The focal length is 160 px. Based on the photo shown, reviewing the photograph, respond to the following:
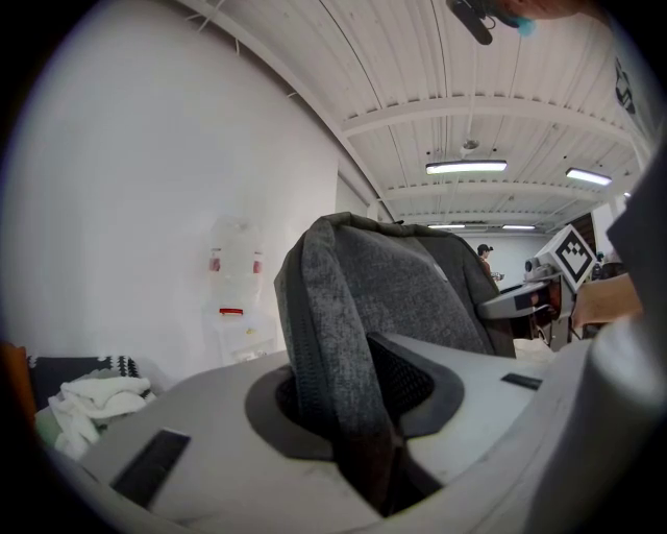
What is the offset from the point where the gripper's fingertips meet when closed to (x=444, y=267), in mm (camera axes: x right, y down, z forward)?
(136, -49, 84)

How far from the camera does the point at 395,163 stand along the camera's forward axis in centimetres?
212.4

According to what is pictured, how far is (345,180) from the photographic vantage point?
2.160 metres

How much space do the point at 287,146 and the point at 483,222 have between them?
4935 mm

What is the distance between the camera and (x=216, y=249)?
0.569m

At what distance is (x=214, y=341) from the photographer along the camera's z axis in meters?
0.523

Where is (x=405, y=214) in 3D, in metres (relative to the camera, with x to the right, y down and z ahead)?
(1.724, -1.324, 3.860)

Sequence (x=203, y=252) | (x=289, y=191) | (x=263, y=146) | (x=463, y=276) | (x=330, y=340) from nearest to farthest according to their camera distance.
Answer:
1. (x=330, y=340)
2. (x=463, y=276)
3. (x=203, y=252)
4. (x=263, y=146)
5. (x=289, y=191)

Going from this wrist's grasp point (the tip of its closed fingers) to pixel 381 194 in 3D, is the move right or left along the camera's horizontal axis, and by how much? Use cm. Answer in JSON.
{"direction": "right", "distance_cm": 80.8}

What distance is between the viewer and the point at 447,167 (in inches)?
61.16

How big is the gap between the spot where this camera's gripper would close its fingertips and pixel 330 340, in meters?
0.033

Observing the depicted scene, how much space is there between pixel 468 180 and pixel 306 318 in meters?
3.583

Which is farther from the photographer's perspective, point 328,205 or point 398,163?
point 398,163

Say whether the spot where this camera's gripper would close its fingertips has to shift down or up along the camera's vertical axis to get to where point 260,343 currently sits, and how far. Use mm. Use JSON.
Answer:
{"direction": "down", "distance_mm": 319}

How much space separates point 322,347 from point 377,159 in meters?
2.649

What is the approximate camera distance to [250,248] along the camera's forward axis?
2.350 feet

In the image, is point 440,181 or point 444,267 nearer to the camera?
point 444,267

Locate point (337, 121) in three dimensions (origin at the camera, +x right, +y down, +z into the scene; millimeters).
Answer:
(-36, -1600, 1397)

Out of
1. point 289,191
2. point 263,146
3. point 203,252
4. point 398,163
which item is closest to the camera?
point 203,252

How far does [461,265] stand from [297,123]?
1717mm

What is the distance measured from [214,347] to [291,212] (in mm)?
1011

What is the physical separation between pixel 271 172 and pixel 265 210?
294 mm

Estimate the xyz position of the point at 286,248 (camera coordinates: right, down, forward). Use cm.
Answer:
(-40.2, -11.8, 112.7)

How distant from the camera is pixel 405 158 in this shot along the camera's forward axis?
1987 millimetres

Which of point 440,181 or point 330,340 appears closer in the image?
point 330,340

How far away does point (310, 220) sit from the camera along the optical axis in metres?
1.365

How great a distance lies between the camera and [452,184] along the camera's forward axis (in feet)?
7.751
